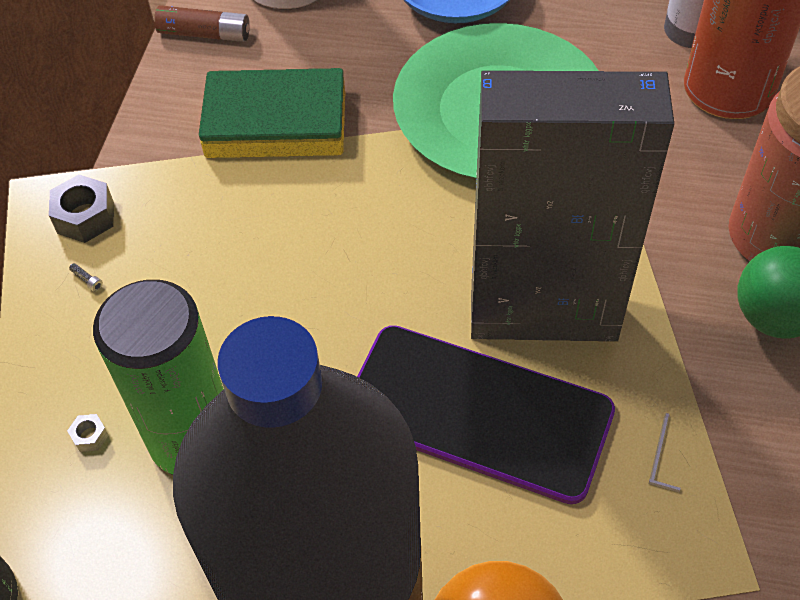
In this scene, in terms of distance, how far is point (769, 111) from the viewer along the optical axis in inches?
25.50

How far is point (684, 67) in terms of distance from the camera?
825 mm

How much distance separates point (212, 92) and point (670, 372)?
0.374 meters

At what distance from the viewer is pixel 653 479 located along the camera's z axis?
636mm

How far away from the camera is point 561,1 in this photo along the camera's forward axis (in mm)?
869

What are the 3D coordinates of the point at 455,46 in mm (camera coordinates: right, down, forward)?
(42, -190, 826)

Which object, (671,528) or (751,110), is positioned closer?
(671,528)

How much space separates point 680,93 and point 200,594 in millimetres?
490

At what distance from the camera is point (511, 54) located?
825mm

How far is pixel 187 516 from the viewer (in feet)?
1.243

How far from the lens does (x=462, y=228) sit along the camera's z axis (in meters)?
0.745

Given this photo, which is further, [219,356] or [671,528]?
[671,528]

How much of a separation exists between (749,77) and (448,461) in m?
0.343

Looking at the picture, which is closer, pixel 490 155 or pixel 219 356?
pixel 219 356

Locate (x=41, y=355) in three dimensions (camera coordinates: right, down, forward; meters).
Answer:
(-0.227, 0.035, 0.698)

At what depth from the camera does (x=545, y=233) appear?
602mm

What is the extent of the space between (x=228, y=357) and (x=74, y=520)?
13.87 inches
